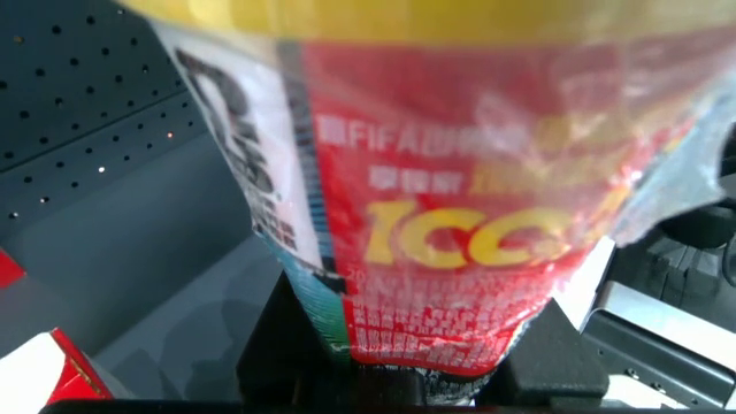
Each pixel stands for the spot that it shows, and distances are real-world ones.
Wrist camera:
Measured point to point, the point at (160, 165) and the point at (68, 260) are 13 centimeters apart.
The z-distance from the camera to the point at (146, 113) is 36 centimeters.
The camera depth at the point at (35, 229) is 32 centimeters.
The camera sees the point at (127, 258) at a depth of 32 centimeters.
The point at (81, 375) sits 12 centimeters from the camera.
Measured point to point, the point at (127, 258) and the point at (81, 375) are 23 centimeters apart.
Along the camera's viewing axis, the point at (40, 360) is 12 centimeters out.
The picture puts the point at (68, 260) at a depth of 31 centimeters.
